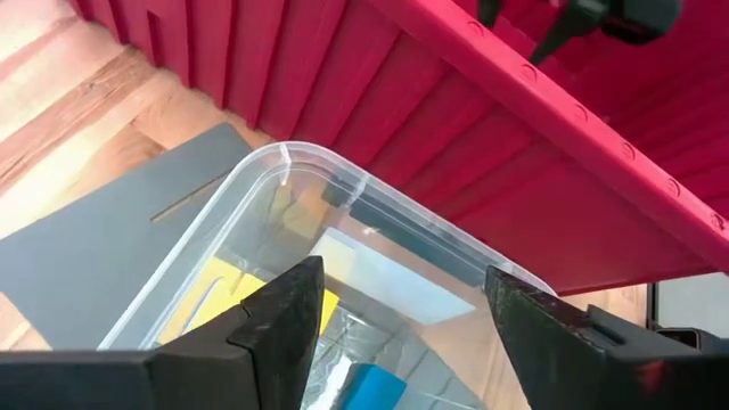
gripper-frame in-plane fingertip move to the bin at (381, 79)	left: 0.003 meters and up: 0.053 meters
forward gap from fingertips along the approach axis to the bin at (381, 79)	0.131 meters
